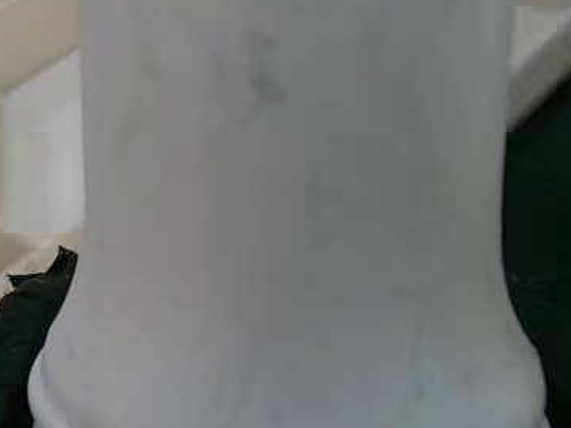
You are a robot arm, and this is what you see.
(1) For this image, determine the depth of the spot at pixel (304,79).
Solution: 2.2 in.
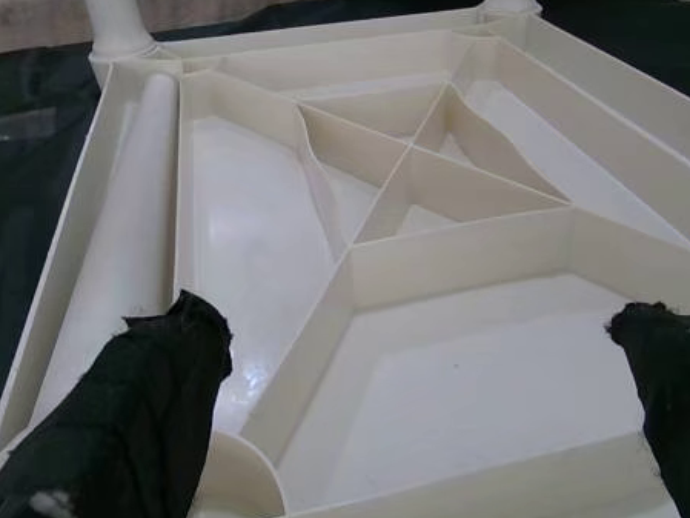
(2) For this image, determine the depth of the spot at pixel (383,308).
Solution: 9.6 in.
